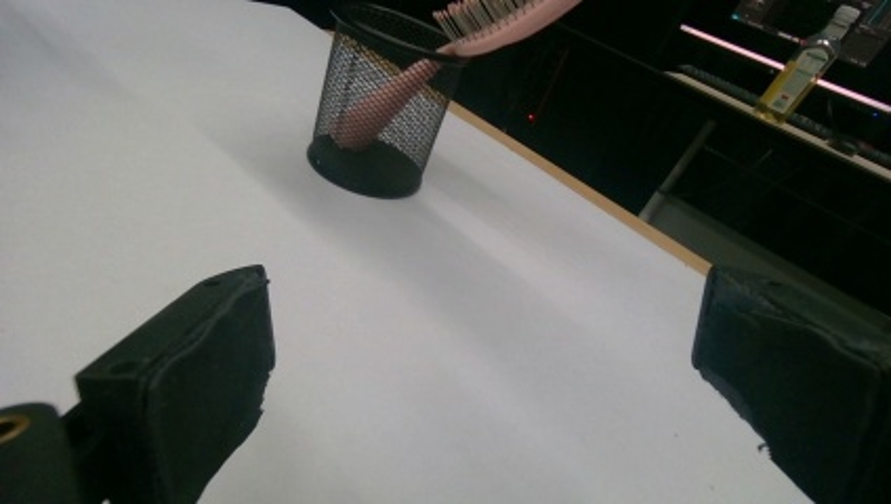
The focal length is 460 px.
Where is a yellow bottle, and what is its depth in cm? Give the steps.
Pixel: (807, 64)
Edges: (795, 52), (823, 75)
Size in pixels = √((823 - 795)² + (75 - 52)²) = 36 px
Actual size ≈ 7.9 cm
Distance from the camera = focal length × actual size / size in pixels = 460 × 7.9 / 36 = 100.9 cm
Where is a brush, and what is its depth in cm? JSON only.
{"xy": [484, 26], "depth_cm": 25.5}
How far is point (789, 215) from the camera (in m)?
1.50
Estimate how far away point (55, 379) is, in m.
0.14
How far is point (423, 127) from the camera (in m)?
0.29
